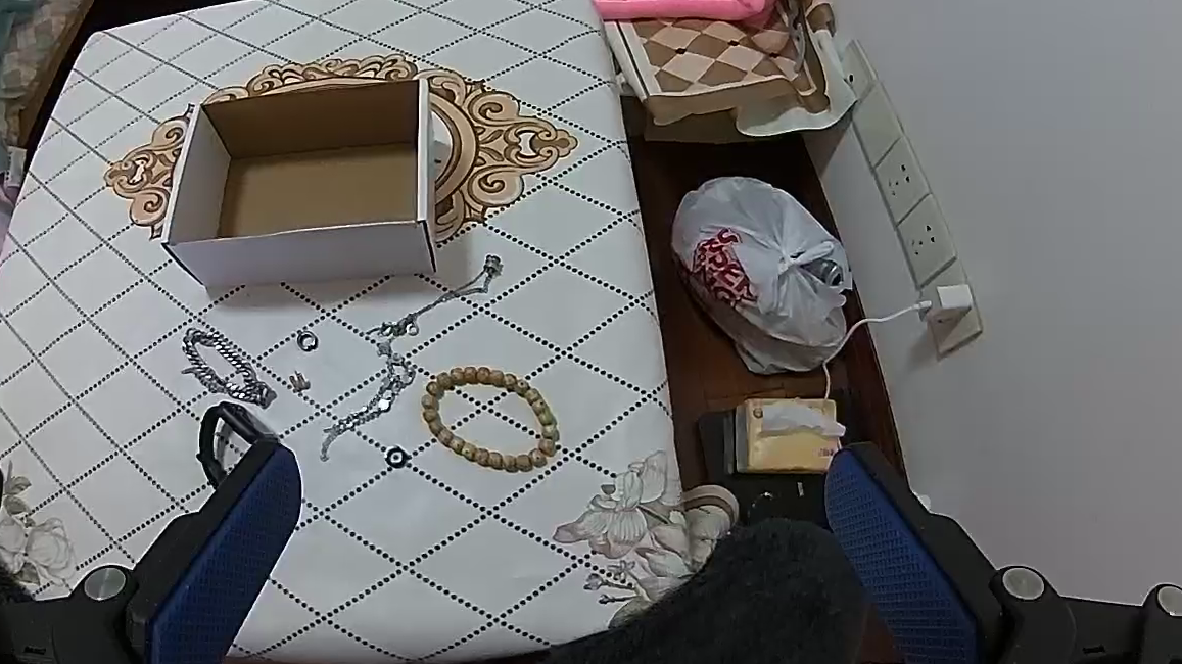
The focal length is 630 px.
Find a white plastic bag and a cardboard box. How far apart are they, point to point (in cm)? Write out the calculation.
White plastic bag: pixel (746, 243), depth ≈ 78.0 cm
Cardboard box: pixel (297, 184), depth ≈ 45.6 cm
Gap in the image plane ≈ 44.0 cm
Depth gap = 78.0 - 45.6 = 32.4 cm
Straight-line distance = √(gap in the image plane² + depth gap²) = √(44.0² + 32.4²) = 54.6 cm
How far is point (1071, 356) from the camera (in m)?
0.46
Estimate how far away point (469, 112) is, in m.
0.50
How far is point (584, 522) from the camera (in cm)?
36.4
